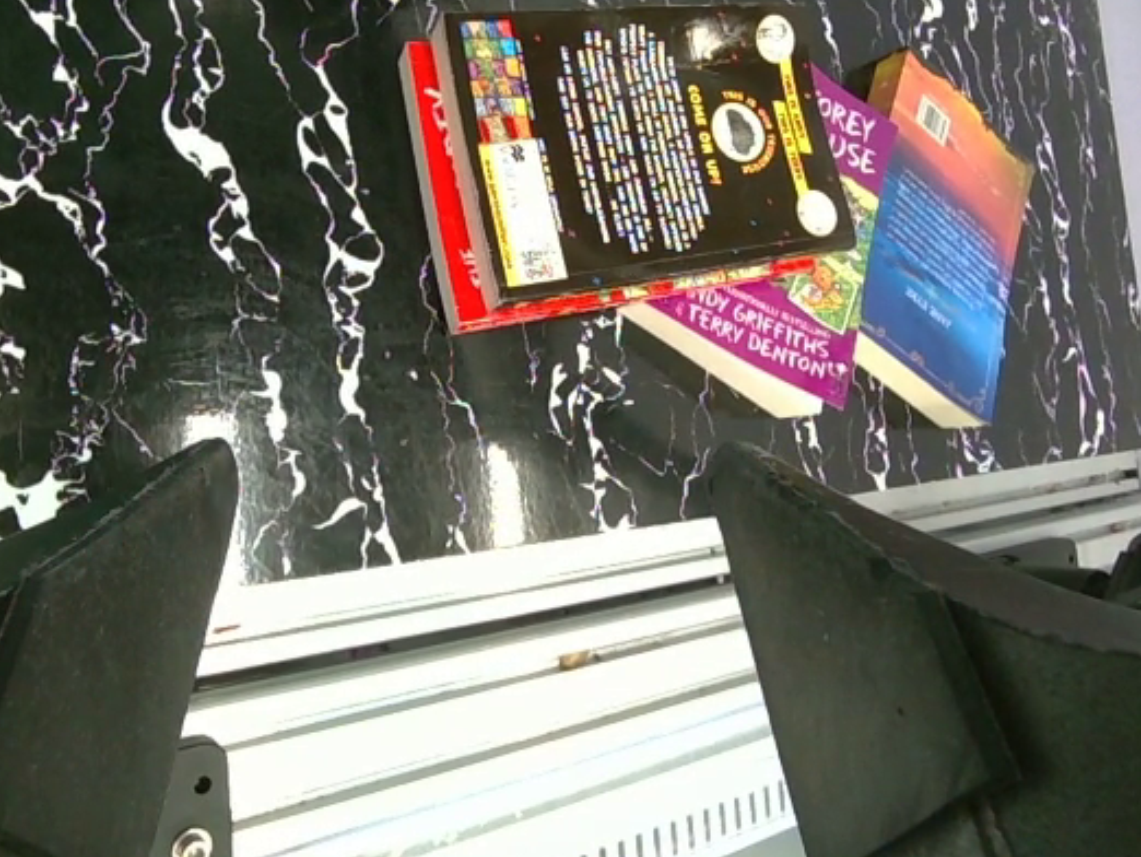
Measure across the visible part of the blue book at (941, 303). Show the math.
Physical size ≈ 22.6 cm
Endpoints: (935, 420), (954, 88)
Size in the image = √((954 − 935)² + (420 − 88)²) = 333 px
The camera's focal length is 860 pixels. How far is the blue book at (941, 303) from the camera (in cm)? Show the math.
Depth = focal length × physical size / size in the image = 860 × 22.6 / 333 = 58.4 cm
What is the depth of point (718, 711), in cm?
44.4
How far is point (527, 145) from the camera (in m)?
0.374
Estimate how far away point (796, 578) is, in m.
0.114
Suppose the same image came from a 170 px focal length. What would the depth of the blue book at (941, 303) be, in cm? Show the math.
Depth = focal length × physical size / size in the image = 170 × 22.6 / 333 = 11.5 cm
